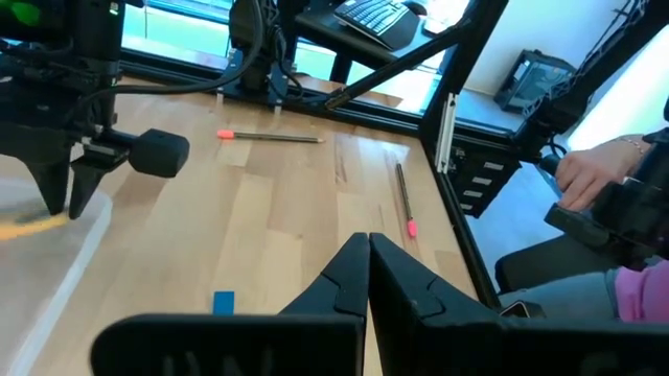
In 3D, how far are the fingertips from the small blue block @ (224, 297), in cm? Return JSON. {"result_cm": 29.2}
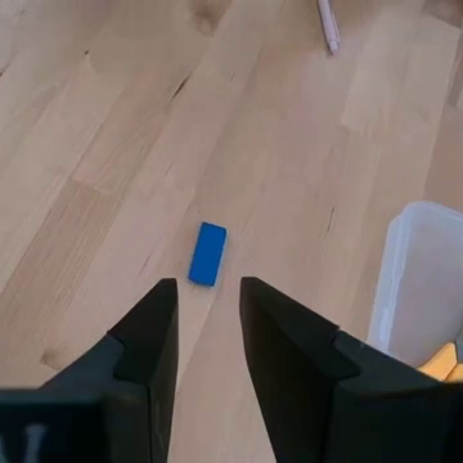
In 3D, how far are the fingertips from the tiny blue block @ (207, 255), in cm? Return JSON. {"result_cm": 21.1}
